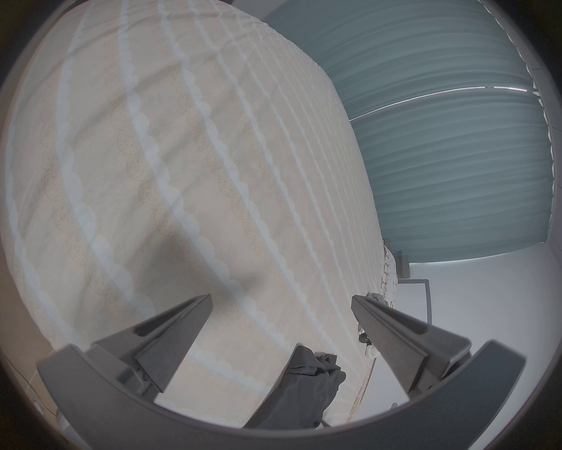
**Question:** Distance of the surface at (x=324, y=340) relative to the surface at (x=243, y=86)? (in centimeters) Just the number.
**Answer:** 53.7

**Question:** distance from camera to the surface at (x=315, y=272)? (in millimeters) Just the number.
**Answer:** 286

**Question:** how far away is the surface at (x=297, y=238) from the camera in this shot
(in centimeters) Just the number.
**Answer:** 25.4

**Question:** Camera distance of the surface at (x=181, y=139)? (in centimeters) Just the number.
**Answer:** 12.8

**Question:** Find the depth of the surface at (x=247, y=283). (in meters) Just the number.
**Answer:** 0.172

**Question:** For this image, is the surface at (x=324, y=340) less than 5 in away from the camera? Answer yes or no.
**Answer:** no

